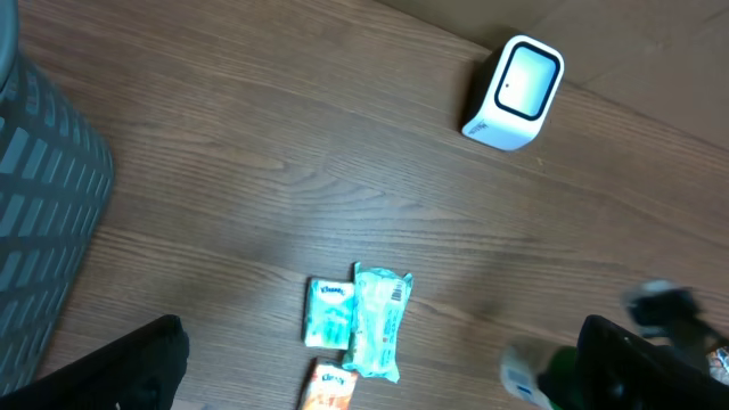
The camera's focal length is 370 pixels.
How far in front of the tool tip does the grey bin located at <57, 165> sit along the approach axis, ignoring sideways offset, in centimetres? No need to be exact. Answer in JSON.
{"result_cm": 18}
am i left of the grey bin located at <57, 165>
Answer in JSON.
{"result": false}
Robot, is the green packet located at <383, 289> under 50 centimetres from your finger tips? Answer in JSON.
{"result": true}
